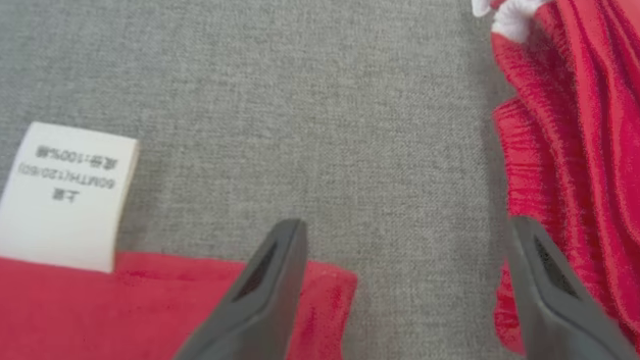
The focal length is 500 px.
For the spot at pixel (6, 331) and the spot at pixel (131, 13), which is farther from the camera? spot at pixel (131, 13)
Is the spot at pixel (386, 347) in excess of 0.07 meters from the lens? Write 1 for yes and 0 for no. 1
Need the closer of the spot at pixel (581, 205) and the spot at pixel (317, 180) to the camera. spot at pixel (581, 205)
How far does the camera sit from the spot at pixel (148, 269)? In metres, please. 0.132
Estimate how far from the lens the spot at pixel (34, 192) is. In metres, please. 0.128
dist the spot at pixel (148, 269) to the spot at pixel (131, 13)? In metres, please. 0.089
